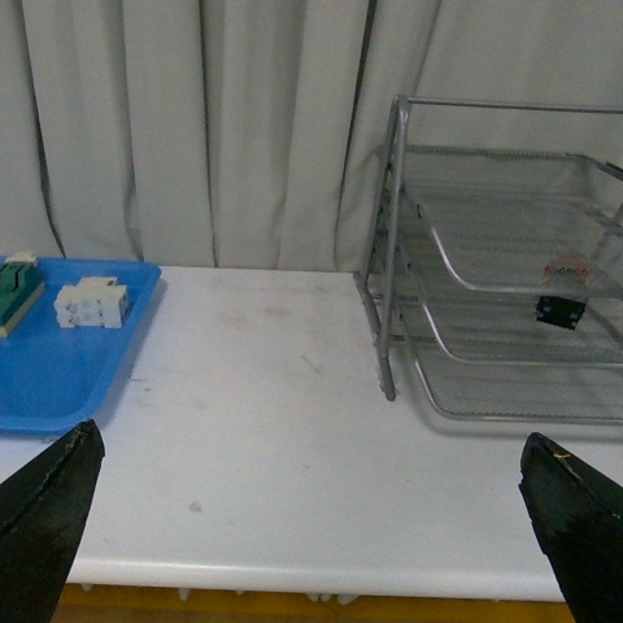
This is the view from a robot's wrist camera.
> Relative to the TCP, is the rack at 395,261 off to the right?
yes
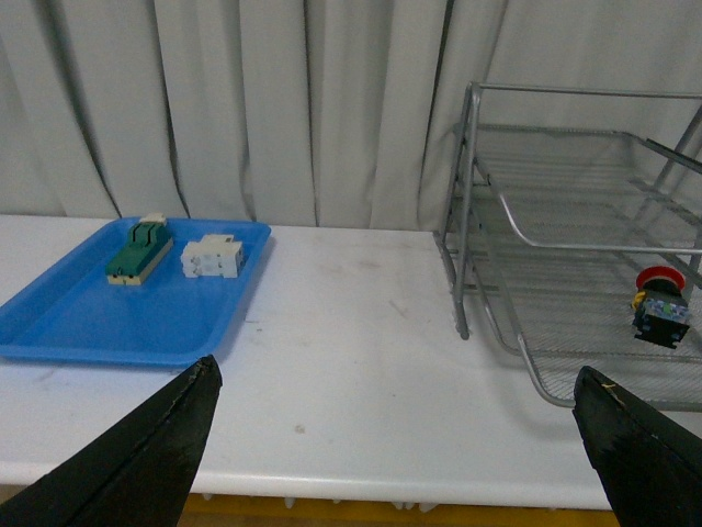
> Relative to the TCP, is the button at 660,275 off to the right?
yes
